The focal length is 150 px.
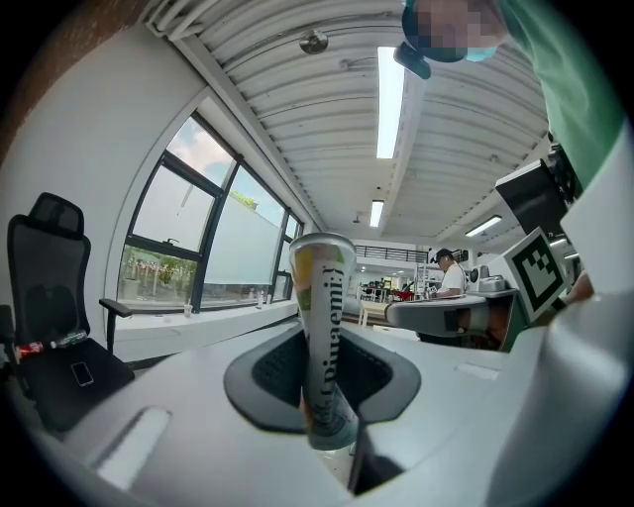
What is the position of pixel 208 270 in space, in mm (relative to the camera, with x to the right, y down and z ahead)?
(-1342, 241, 1635)

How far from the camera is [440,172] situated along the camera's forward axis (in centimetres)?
171.0

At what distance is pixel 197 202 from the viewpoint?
4.537 ft

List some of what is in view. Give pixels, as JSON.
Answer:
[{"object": "can", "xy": [322, 328]}]

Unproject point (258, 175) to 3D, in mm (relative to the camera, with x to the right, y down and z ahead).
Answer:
(-946, -1262, 2223)

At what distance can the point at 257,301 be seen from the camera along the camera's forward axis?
2.595 meters

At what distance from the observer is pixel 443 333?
93mm

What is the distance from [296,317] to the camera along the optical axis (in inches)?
142.14

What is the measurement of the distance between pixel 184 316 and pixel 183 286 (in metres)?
0.334

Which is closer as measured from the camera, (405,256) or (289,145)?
(289,145)

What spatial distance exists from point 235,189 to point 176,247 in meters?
1.124

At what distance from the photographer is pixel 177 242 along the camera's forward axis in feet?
4.019

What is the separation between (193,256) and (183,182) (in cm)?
81.7

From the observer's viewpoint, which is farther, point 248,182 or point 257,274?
point 257,274

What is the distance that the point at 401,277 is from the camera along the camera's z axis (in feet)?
16.184

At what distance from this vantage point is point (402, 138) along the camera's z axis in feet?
4.432

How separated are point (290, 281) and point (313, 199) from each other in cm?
213.5

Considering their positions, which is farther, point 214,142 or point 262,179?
point 262,179
